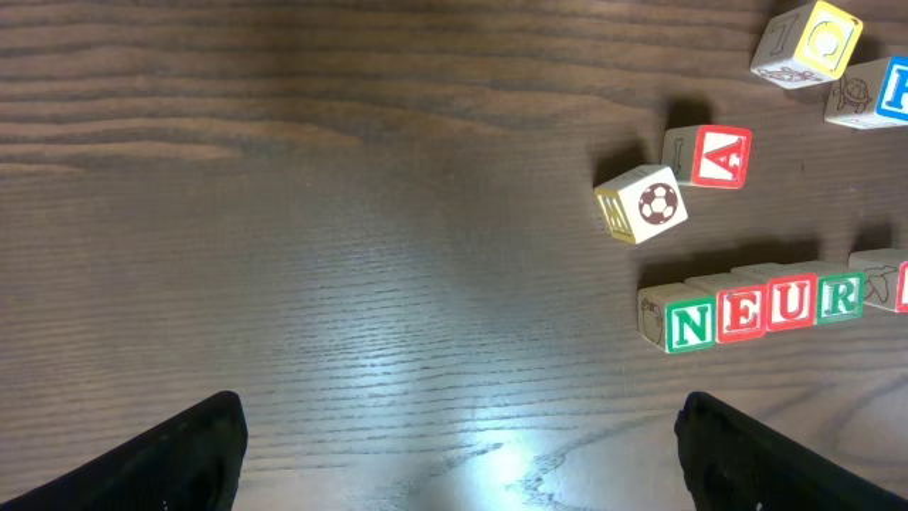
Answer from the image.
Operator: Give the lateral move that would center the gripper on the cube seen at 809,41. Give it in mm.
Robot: Right: 176 mm
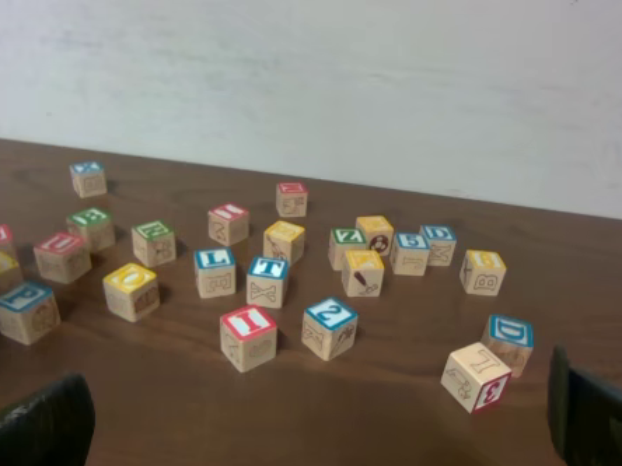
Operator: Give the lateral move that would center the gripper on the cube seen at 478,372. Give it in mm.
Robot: Right: 105 mm
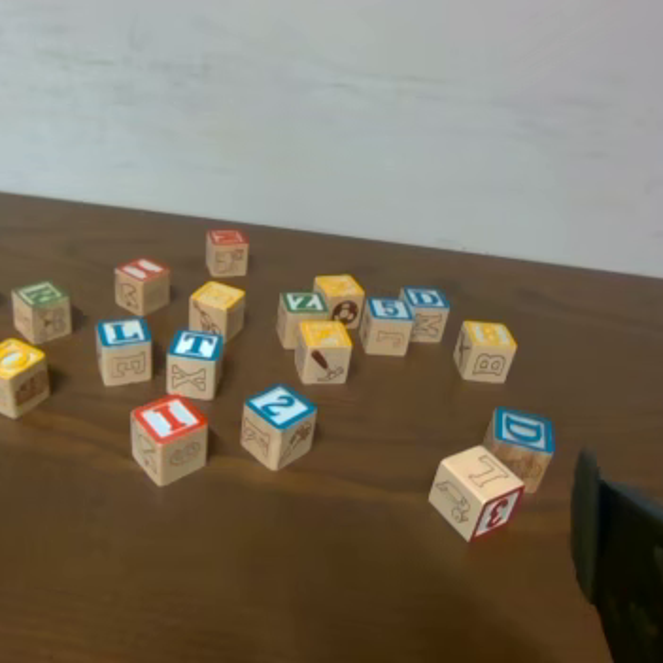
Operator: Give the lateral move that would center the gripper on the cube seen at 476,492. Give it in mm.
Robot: Right: 104 mm
